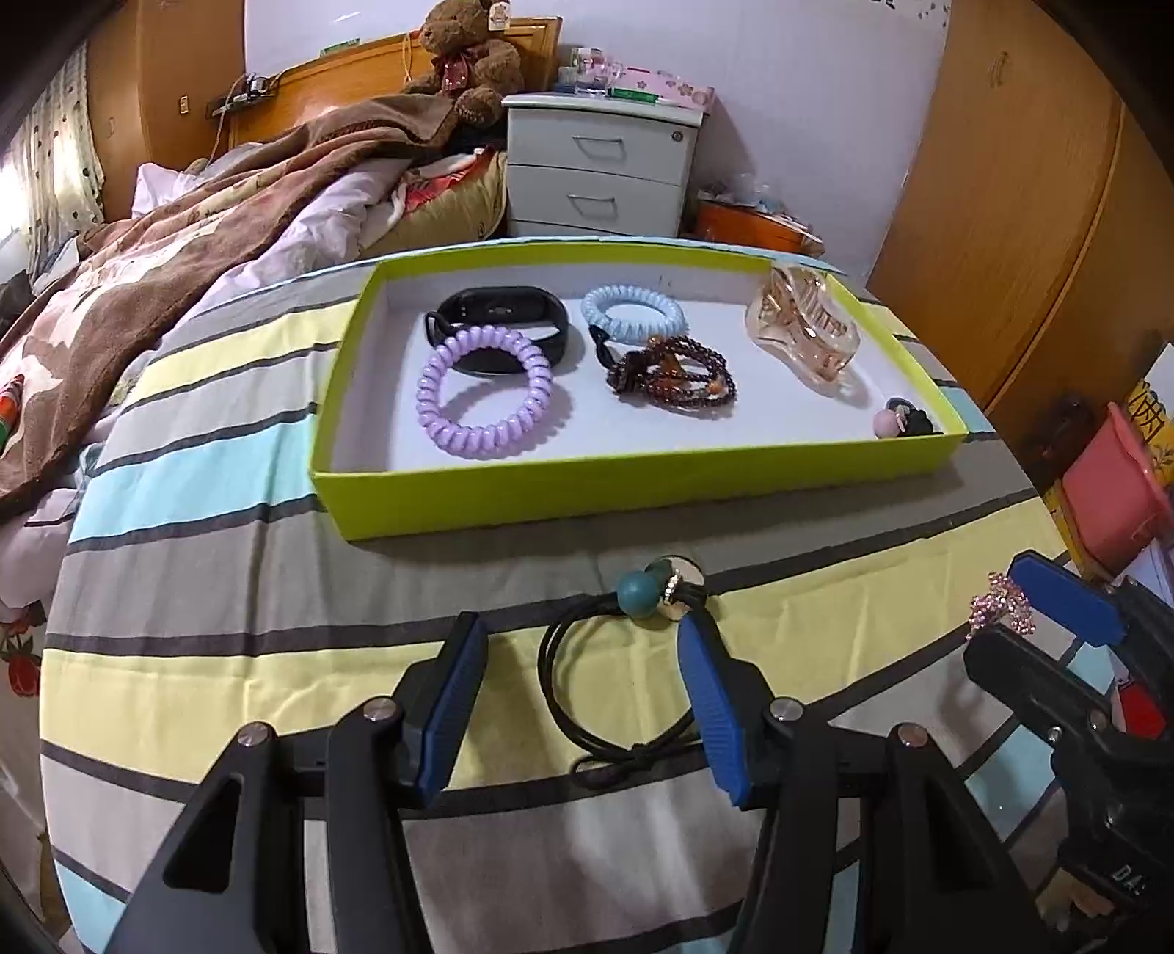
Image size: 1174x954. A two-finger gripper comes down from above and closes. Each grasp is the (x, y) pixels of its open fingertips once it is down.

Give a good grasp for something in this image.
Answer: [[392, 416], [579, 395]]

